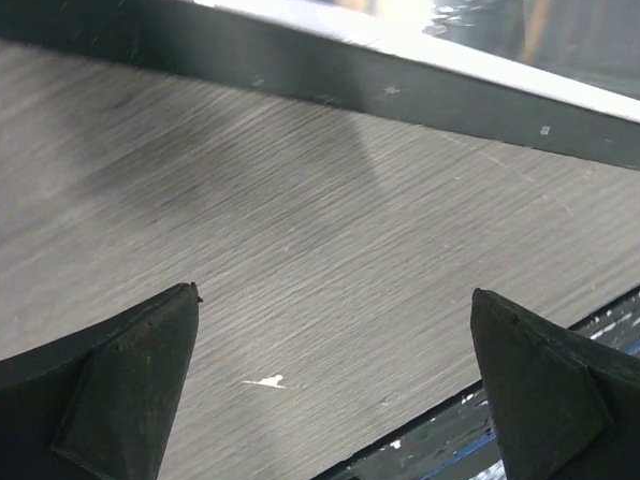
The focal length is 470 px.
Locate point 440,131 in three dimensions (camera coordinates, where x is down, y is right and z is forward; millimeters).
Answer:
(-44, 50, 187)

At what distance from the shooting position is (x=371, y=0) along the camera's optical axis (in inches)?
5.92

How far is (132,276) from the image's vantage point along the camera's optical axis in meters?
0.180

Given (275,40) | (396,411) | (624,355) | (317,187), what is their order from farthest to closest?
(396,411) > (317,187) > (275,40) > (624,355)

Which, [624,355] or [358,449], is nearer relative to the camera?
[624,355]

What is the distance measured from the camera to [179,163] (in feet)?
0.531

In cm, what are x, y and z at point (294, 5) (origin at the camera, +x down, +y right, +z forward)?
(-7.3, -0.8, 14.4)

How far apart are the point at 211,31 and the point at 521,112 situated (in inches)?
5.12

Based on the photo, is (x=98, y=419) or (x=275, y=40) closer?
(x=98, y=419)

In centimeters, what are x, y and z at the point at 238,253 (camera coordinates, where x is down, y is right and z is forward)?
(0.6, -3.2, 18.9)

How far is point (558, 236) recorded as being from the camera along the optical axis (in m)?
0.247

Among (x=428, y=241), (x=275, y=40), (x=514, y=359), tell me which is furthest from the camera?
(x=428, y=241)

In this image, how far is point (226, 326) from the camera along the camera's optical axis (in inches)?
8.16

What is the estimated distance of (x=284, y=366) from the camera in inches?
9.16

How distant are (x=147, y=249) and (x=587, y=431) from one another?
0.151 m

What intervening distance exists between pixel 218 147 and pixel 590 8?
15.5cm

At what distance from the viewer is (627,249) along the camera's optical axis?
274 millimetres

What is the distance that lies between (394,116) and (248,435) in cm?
18.4

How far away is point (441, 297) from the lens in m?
0.243

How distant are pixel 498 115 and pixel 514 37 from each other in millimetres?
31

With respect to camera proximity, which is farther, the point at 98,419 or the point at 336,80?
the point at 336,80

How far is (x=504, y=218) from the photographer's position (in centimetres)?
22.6

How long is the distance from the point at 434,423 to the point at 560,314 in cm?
10.9
